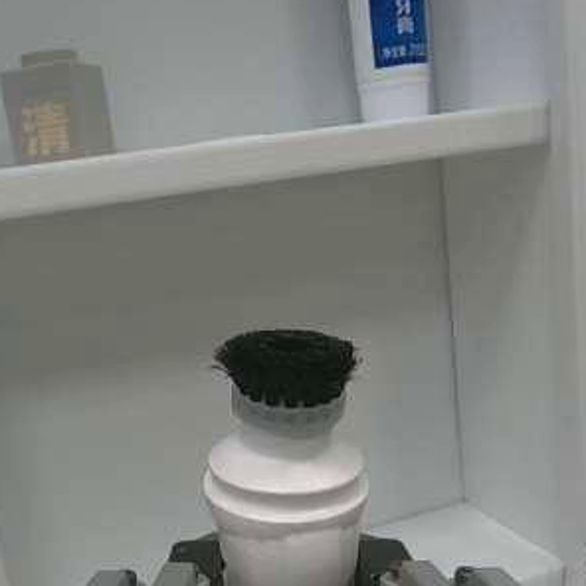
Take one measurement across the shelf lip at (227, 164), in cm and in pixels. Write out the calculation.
True span ≈ 1.8 cm
Edge pixels: (224, 138), (230, 187)
Span in the image = √((230 − 224)² + (187 − 138)²) = 49 px
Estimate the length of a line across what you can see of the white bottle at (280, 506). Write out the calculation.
True span ≈ 3.6 cm
Edge pixels: (210, 506), (363, 506)
Span in the image = 363 − 210 = 153 px
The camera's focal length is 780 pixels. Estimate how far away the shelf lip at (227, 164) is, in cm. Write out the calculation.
Depth = focal length × true span ÷ span in the image = 780 × 1.8 ÷ 49 = 28.7 cm
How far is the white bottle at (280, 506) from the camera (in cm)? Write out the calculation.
Depth = focal length × true span ÷ span in the image = 780 × 3.6 ÷ 153 = 18.4 cm
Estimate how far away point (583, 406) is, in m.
0.346
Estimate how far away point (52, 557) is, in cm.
39.5
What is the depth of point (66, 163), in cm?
27.5
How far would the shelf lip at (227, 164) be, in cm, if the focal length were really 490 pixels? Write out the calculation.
Depth = focal length × true span ÷ span in the image = 490 × 1.8 ÷ 49 = 18.0 cm
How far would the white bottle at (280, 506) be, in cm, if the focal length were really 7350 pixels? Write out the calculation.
Depth = focal length × true span ÷ span in the image = 7350 × 3.6 ÷ 153 = 172.9 cm
